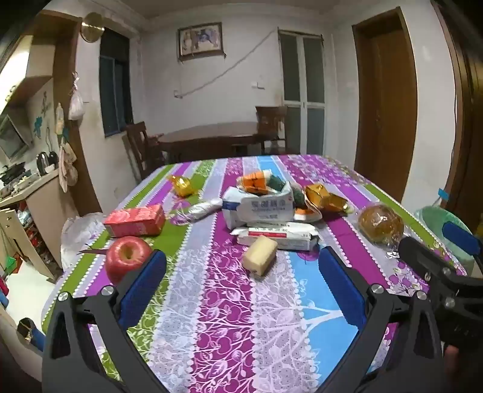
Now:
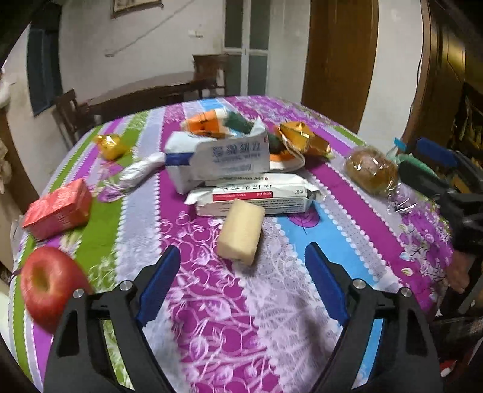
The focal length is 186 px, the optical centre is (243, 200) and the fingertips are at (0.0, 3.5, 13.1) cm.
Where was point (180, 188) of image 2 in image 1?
[229, 224]
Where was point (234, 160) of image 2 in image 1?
[266, 211]
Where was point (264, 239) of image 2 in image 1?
[275, 263]
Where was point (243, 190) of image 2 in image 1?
[268, 230]
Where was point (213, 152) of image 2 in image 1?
[252, 204]
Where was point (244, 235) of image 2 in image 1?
[260, 255]
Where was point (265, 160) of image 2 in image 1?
[289, 213]
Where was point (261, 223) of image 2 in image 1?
[274, 252]
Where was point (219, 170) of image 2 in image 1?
[255, 216]
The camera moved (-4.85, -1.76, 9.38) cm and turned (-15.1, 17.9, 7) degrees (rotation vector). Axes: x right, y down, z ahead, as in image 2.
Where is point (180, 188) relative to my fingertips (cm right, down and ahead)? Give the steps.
Same point in image 1: (229, 224)
Lens distortion: too large to triangulate
Depth ≈ 20.4 cm
Right of the camera ≈ -7.1 cm
Down from the camera ≈ -1.4 cm
From the fingertips = (right, down, depth) − fingertips = (-7.1, -1.4, 20.4) − (0.0, 3.5, 13.1) = (-7.1, -4.9, 7.3) cm
Would closing now pinch that exact spot? no
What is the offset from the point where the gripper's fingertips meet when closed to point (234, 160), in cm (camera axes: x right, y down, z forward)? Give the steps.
Same point in image 1: (266, 211)
Lens distortion: small
Without the rotation = (266, 211) rotated by (15.1, -17.9, -7) degrees = (205, 162)
Shift in x = 205 − 234 = -29 px
Pixels from centre = 205 − 243 = -38 px
Depth = (focal length × move right − pixels from centre × move ahead) / shift = (186 × (-4.85) − (-38) × 9.38) / (-29) = (-902.1 − (-356.44)) / (-29) = -545.66 / (-29) = 18.8 cm
Right of the camera = (x − centre x) × depth / focal length = (234 − 243) × 18.8 / 186 = -0.9 cm
Down from the camera = (y − centre y) × depth / focal length = (160 − 200) × 18.8 / 186 = -4.0 cm
From the fingertips = (right, down, depth) − fingertips = (-0.9, -4.0, 18.8) − (0.0, 3.5, 13.1) = (-0.9, -7.5, 5.7) cm
Would closing now pinch that exact spot? no
